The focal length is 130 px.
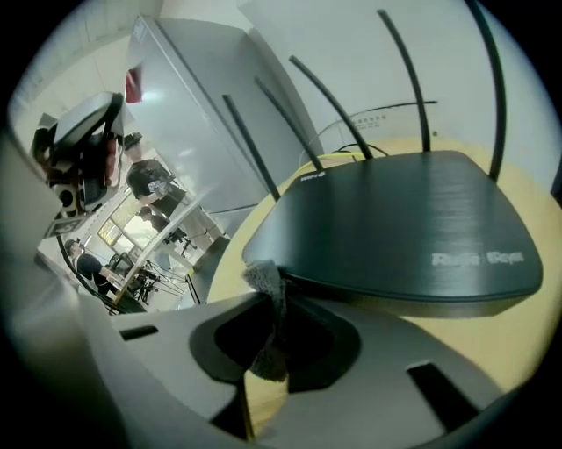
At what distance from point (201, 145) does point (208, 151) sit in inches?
1.32

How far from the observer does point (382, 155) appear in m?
0.22

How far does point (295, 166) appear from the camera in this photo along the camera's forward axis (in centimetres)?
56.5

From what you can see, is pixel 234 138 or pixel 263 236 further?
pixel 234 138

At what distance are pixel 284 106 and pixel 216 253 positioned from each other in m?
0.90

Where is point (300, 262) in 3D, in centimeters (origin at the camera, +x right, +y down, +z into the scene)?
(1.5, 3.0, 9.7)

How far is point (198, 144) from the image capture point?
347 mm

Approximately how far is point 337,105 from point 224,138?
11.42 inches

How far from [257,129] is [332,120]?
25.8 cm

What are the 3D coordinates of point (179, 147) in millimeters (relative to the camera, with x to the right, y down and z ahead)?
(-393, -294, 398)

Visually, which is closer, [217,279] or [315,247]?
[315,247]

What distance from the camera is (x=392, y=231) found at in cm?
7.6

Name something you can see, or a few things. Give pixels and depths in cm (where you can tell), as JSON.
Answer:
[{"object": "small grey cloth", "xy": [262, 276]}, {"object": "router", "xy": [395, 228], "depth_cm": 7.6}]

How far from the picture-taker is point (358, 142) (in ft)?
0.51

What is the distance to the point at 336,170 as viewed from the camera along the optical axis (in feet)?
0.57

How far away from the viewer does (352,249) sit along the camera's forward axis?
8.3 centimetres

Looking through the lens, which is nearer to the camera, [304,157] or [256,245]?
[256,245]

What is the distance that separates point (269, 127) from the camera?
432 millimetres
